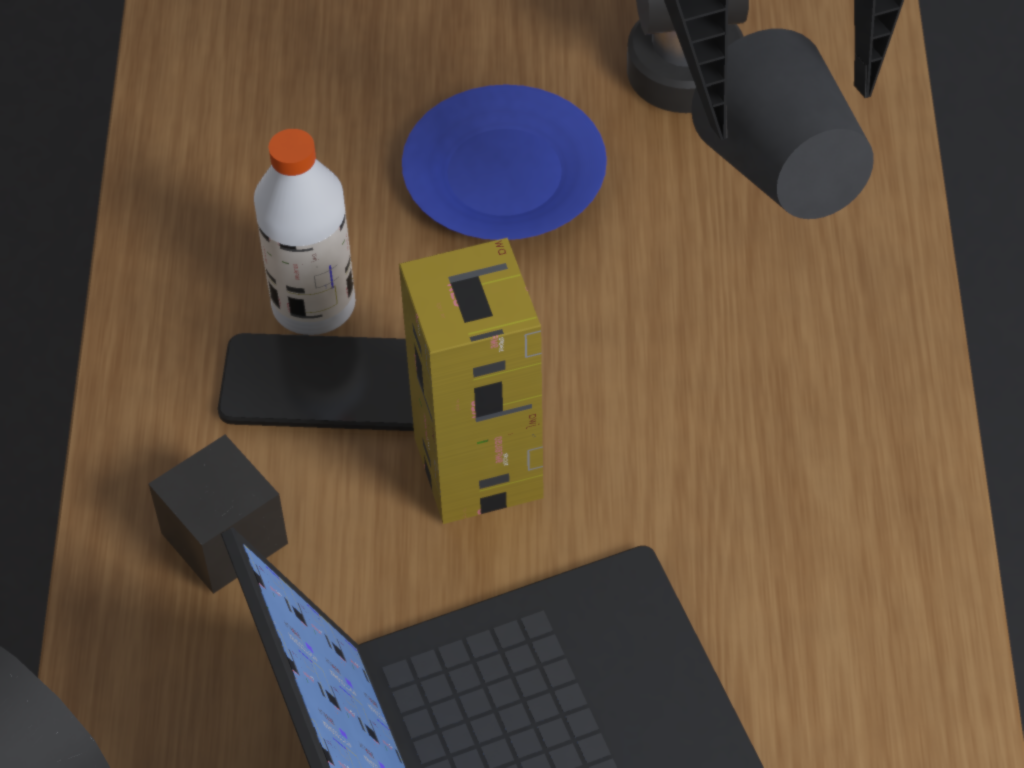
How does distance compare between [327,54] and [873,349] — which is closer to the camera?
[873,349]

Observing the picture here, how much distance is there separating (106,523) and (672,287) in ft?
1.422

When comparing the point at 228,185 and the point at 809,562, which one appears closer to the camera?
the point at 809,562

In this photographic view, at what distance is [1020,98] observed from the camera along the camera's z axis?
2769 millimetres

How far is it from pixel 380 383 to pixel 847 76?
0.453 m

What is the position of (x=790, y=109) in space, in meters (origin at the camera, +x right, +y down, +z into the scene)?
(0.165, -0.162, 1.402)

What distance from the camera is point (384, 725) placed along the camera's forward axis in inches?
57.71

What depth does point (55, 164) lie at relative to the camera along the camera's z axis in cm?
273.6

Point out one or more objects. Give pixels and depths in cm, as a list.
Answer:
- plate (504, 162): 176.4 cm
- cube (216, 506): 152.4 cm

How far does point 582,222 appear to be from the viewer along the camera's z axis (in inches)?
68.29

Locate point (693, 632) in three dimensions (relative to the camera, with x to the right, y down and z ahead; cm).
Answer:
(11.6, 15.9, 152.0)

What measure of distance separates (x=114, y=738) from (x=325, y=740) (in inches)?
9.68

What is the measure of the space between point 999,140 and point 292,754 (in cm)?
151.6

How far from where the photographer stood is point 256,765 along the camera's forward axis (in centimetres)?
148.4

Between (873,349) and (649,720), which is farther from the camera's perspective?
(873,349)

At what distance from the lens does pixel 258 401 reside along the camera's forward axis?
163.6 centimetres

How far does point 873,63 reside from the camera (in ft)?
4.684

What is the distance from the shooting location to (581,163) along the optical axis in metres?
1.753
